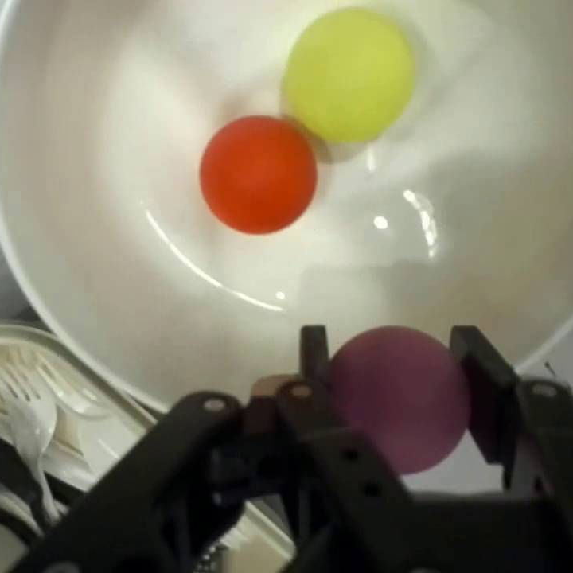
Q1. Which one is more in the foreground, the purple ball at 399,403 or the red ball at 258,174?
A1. purple ball

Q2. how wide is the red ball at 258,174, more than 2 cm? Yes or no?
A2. Yes.

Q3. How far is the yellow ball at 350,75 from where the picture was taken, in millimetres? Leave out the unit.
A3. 171

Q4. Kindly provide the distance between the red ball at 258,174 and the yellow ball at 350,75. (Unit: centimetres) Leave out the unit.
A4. 4.1

